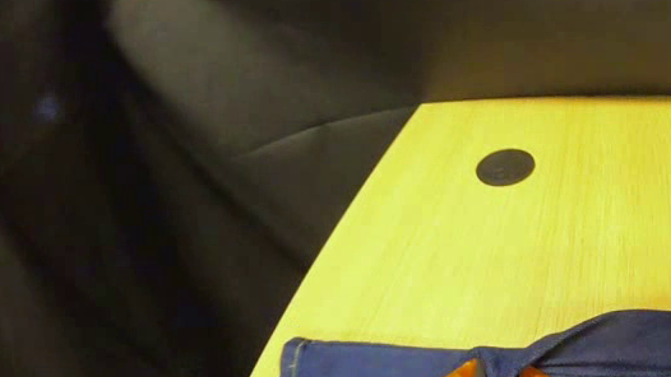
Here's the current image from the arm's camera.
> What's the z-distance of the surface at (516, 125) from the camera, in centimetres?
Depth: 37.7 cm.
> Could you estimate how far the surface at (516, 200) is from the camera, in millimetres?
Roughly 290 mm from the viewpoint.
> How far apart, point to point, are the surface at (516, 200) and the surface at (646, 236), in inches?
About 4.2 in apart.
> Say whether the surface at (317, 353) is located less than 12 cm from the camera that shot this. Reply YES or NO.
NO
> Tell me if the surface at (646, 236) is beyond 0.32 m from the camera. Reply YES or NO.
NO
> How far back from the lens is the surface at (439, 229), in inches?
Its depth is about 12.0 in.
